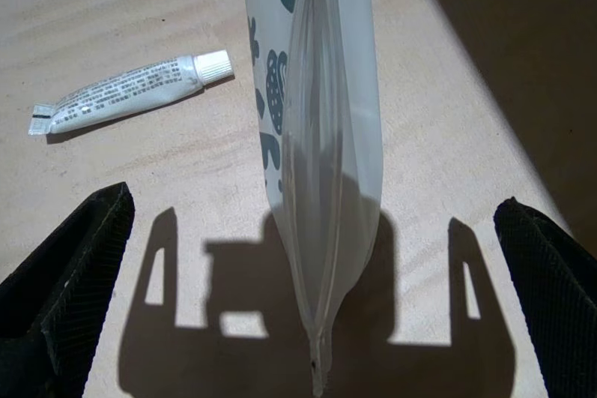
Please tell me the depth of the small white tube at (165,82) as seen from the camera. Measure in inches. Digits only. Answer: 6.7
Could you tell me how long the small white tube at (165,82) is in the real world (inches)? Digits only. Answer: 3.0
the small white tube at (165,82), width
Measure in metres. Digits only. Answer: 0.014
